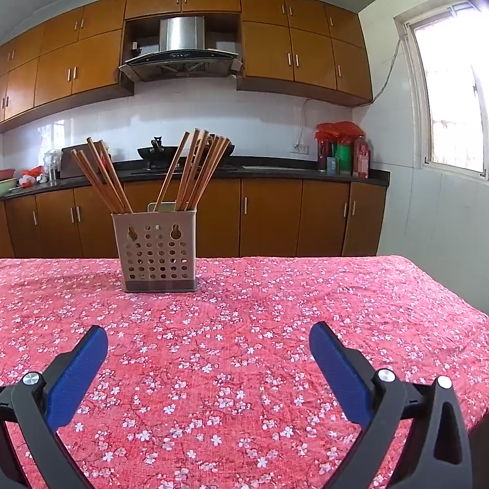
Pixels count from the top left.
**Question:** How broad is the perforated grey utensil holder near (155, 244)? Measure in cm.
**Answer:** ~13 cm

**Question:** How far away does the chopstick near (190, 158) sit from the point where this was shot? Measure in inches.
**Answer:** ~12 in

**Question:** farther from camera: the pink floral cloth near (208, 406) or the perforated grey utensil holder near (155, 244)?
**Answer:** The perforated grey utensil holder

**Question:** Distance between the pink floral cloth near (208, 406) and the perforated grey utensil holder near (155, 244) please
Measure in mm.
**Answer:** ~255 mm

